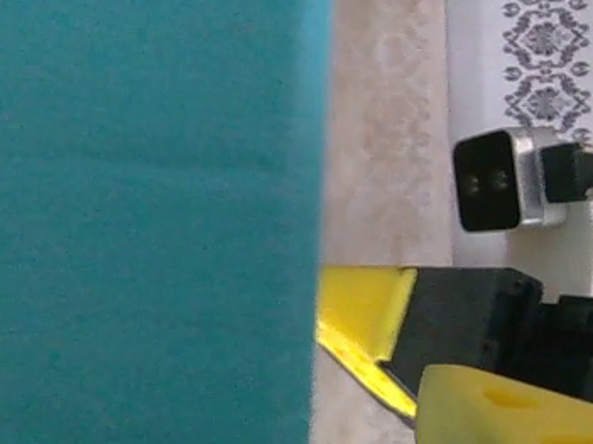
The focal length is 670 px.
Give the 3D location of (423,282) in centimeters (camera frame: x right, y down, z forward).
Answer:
(4.2, 2.0, 23.6)

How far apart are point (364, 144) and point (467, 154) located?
0.100m

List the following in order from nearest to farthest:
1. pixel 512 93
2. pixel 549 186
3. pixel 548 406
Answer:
1. pixel 548 406
2. pixel 549 186
3. pixel 512 93

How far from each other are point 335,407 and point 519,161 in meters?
0.159

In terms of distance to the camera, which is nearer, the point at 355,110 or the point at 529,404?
the point at 529,404

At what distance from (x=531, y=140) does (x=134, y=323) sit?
25.0 centimetres

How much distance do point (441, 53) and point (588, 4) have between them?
5.93 inches

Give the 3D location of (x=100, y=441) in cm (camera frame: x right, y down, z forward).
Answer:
(-1.4, 1.6, 4.8)

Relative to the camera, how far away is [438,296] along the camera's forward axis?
0.237 metres

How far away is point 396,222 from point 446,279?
0.210 m

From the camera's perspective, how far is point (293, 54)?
1.90 inches

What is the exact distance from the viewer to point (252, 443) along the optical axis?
1.93 inches

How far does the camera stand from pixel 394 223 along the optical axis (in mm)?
443

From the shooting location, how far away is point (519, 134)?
27.3 cm

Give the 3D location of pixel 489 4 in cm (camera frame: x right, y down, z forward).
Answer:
(18.1, -20.6, 63.2)

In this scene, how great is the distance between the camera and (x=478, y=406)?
0.082 metres

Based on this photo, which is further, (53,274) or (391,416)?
(391,416)

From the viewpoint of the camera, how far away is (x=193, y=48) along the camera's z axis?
0.048 m

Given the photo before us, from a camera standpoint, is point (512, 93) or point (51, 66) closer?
point (51, 66)

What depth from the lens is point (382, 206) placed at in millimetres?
419

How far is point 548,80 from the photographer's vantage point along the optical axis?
0.621m

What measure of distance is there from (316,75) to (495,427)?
1.86 inches

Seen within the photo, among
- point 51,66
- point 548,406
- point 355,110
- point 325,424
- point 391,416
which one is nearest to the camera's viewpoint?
point 51,66
